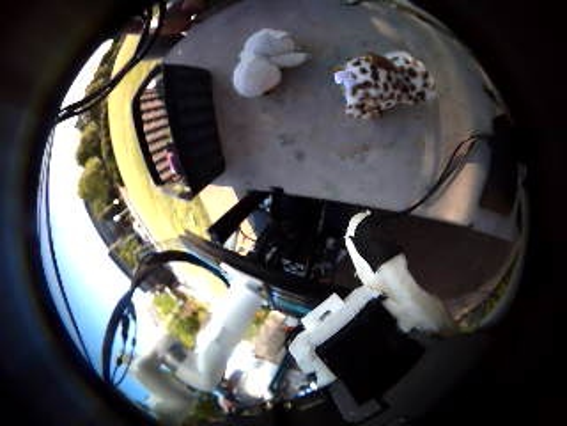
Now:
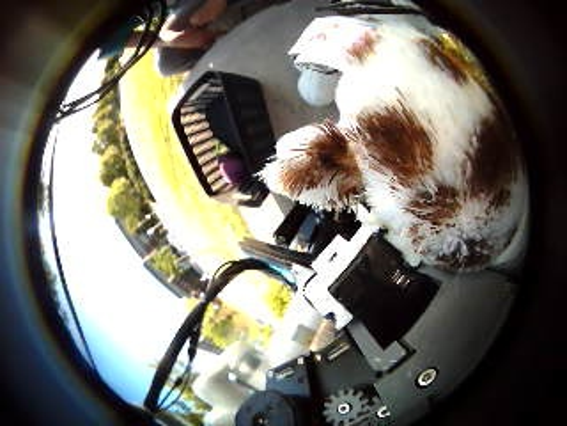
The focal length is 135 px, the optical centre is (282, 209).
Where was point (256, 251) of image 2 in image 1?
[192, 245]
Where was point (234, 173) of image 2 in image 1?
[178, 163]
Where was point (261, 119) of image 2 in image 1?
[202, 110]
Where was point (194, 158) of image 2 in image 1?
[145, 146]
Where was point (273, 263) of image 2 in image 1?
[206, 259]
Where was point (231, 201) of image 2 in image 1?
[172, 192]
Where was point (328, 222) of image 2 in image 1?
[275, 223]
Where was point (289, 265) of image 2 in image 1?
[220, 264]
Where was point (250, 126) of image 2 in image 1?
[186, 117]
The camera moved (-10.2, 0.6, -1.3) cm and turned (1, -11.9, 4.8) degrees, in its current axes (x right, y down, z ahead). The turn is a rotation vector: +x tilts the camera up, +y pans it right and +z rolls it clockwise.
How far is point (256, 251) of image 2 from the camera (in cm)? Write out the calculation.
In image 1: (192, 245)
Lens distortion: too large to triangulate
Depth: about 44.1 cm
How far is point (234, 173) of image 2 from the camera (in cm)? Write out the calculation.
In image 1: (178, 163)
Lens distortion: too large to triangulate
Depth: about 42.5 cm
